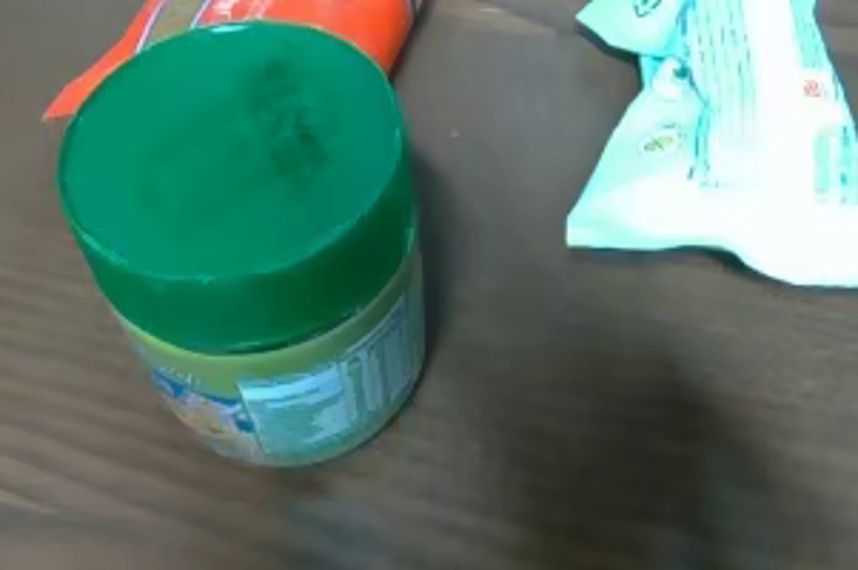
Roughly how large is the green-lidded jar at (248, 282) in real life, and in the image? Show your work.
True size: about 9.5 cm
Endpoints: (216, 26), (271, 462)
Size in the image = sqrt((271 - 216)^2 + (462 - 26)^2) = 439 px
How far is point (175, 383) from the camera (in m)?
0.187
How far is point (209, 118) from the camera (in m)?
0.177
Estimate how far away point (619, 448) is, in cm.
21.7
